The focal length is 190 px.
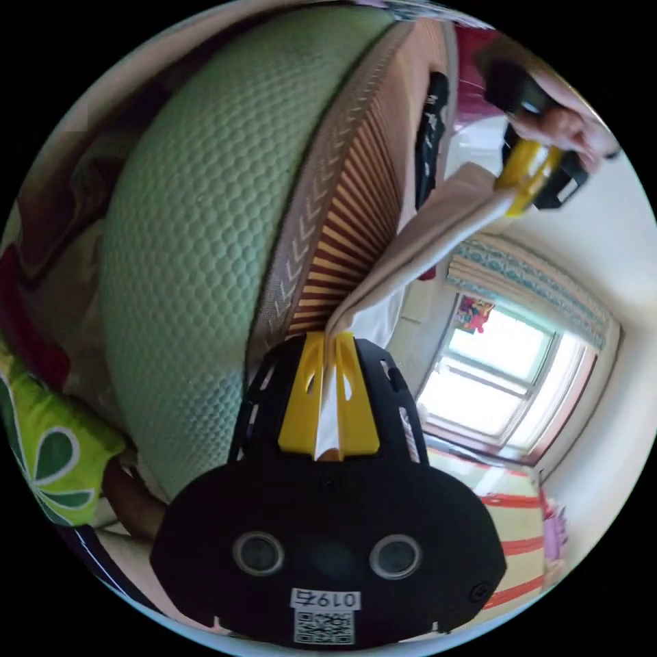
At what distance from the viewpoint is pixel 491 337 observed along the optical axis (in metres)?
2.31

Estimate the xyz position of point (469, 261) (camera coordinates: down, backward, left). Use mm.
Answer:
(-858, -1900, -1663)

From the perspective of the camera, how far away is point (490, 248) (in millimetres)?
1842

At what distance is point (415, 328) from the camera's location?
2425 mm

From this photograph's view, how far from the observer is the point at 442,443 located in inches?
79.91

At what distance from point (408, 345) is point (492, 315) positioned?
4.609 ft

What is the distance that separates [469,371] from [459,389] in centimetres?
33.0

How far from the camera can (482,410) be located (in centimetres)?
247.4

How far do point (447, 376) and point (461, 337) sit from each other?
2.109 feet

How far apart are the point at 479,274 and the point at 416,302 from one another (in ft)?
2.94

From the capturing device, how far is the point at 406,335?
8.100 feet

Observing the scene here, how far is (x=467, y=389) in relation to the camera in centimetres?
256.8

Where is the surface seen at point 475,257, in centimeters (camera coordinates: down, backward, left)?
(-92.7, -188.8, -178.2)

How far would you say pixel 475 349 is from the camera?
243.4cm

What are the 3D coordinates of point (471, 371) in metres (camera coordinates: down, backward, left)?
(0.611, -2.517, -2.172)

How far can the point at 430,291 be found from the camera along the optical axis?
2299 millimetres
